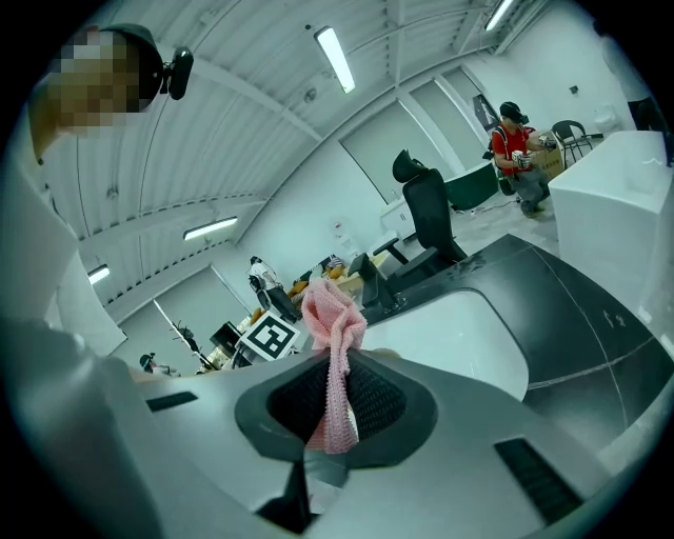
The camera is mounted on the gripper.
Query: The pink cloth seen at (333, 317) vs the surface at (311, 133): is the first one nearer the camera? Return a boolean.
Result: true
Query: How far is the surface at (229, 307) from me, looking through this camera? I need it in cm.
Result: approx. 350.7 cm
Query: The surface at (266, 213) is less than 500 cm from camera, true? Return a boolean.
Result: true
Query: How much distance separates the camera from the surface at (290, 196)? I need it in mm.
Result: approx. 3315 mm
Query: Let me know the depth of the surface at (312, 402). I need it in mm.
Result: approx. 72 mm
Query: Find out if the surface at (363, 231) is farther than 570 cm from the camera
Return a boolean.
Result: false
